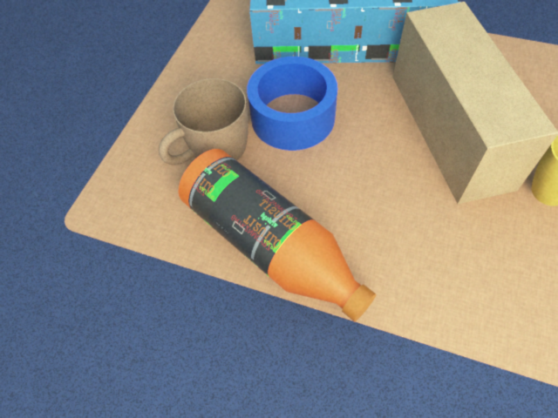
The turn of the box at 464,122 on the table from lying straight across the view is 77°.
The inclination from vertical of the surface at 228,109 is 7°.
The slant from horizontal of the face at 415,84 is 90°.
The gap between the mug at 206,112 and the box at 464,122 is 18.8cm.
